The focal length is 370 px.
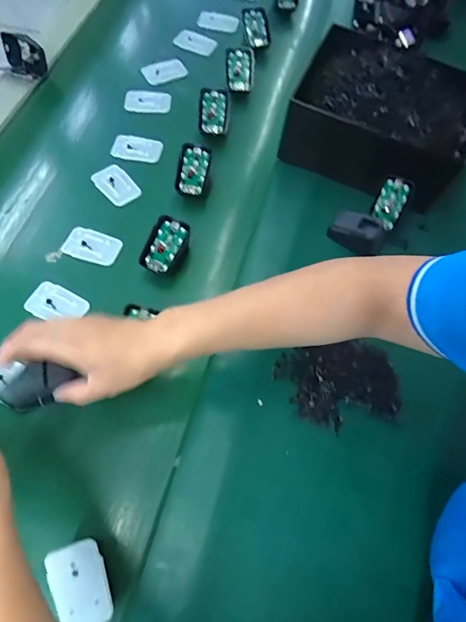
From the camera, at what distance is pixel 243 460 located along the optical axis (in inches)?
14.98

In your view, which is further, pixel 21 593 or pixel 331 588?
pixel 331 588

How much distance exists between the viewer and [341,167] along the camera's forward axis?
541mm

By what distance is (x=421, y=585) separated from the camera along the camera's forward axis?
0.313m

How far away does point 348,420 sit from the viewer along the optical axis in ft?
1.275

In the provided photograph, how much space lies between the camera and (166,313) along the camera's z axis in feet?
1.101

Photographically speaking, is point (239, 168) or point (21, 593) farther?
point (239, 168)

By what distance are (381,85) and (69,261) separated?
478mm

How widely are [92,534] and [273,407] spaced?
0.731ft

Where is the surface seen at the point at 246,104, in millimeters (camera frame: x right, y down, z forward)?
(22, -315, 629)

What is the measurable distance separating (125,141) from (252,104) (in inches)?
8.19

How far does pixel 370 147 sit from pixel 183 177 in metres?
0.243

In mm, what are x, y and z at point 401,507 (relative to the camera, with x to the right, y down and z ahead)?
(167, 196, 349)

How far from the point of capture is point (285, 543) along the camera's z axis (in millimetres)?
347

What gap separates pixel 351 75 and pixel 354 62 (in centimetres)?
3.9

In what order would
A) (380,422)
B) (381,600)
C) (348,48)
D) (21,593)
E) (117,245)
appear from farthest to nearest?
(348,48), (117,245), (380,422), (381,600), (21,593)

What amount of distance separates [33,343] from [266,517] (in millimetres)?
274

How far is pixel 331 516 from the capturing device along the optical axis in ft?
1.172

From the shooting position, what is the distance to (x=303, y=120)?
0.497 m

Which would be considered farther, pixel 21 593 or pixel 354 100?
pixel 354 100

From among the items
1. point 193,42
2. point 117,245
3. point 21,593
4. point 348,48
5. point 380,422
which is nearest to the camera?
point 21,593

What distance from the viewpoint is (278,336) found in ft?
1.105

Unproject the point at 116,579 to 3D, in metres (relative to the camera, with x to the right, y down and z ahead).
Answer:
(-0.110, 0.255, 0.326)
